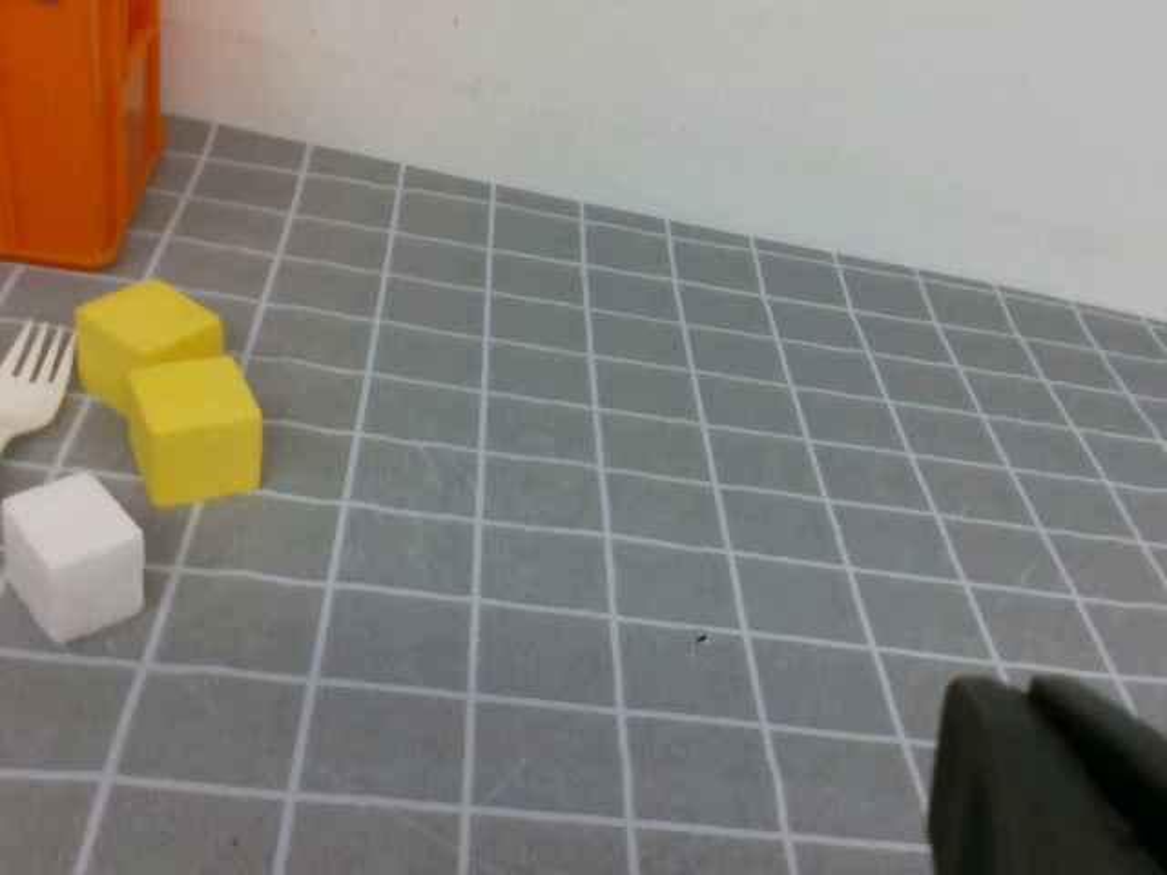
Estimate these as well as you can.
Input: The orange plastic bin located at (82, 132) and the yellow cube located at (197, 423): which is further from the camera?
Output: the orange plastic bin
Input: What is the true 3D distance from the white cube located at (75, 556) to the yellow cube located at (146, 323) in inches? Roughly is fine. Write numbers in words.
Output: four inches
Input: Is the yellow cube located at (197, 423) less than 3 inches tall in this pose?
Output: yes
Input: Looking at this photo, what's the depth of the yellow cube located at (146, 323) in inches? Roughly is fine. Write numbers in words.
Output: fifteen inches
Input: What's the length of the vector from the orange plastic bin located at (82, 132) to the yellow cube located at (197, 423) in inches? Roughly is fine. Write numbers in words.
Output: six inches
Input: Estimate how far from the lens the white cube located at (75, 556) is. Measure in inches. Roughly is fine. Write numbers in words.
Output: twelve inches
